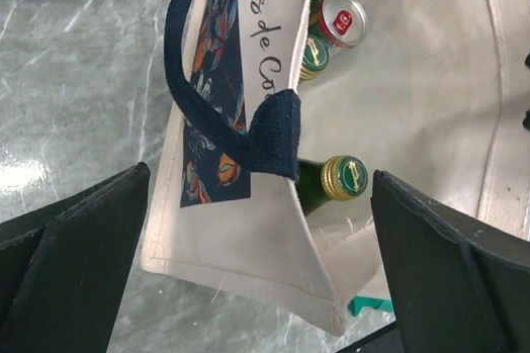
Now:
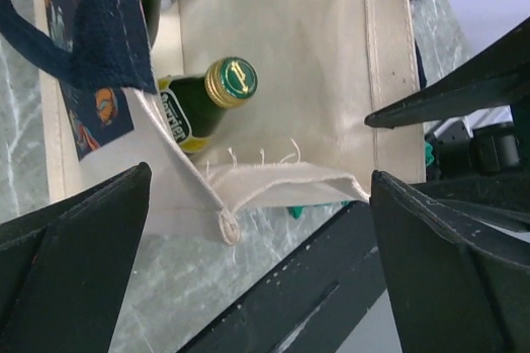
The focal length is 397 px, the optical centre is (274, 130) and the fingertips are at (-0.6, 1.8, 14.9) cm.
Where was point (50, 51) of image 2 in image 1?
[221, 126]
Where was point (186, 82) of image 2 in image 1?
[300, 165]
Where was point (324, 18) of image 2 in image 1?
[448, 131]
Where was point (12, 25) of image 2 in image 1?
[184, 92]
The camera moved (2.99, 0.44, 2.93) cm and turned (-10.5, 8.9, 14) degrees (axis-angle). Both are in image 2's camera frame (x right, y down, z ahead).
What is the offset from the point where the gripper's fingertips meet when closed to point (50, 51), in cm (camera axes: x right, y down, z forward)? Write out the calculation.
In image 1: (221, 126)
Lens distortion: small
Corrected for the turn = (221, 126) rotated by (10.5, -8.9, -14) degrees = (147, 73)
Parallax in x = 147 − 50 = 97 px
Pixels from centre = 147 − 274 = -127 px
Depth = (focal length × move right − pixels from centre × move ahead) ÷ parallax = (397 × 2.99 − (-127) × 2.93) ÷ 97 = (1187.03 − (-372.11)) ÷ 97 = 1559.14 ÷ 97 = 16.1 cm
Right of the camera = (x − centre x) × depth ÷ focal length = (50 − 274) × 16.1 ÷ 397 = -9.1 cm
Down from the camera = (y − centre y) × depth ÷ focal length = (51 − 130) × 16.1 ÷ 397 = -3.2 cm
Offset = (right, down, depth) − fingertips = (-9.1, -3.2, 16.1) − (-0.6, 1.8, 14.9) = (-8.5, -5.0, 1.2) cm
If I closed now, would that point be between the fingertips? no
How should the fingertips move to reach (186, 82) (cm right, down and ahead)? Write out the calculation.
In image 1: (300, 165)
Lens distortion: small
Corrected for the turn = (300, 165) rotated by (10.5, -8.9, -14) degrees = (237, 93)
Parallax in x = 237 − 186 = 51 px
Pixels from centre = 237 − 274 = -37 px
Depth = (focal length × move right − pixels from centre × move ahead) ÷ parallax = (397 × 2.99 − (-37) × 2.93) ÷ 51 = (1187.03 − (-108.41)) ÷ 51 = 1295.44 ÷ 51 = 25.4 cm
Right of the camera = (x − centre x) × depth ÷ focal length = (186 − 274) × 25.4 ÷ 397 = -5.6 cm
Down from the camera = (y − centre y) × depth ÷ focal length = (82 − 130) × 25.4 ÷ 397 = -3.1 cm
Offset = (right, down, depth) − fingertips = (-5.6, -3.1, 25.4) − (-0.6, 1.8, 14.9) = (-5.0, -4.9, 10.5) cm
If I closed now, would that point be between the fingertips? no
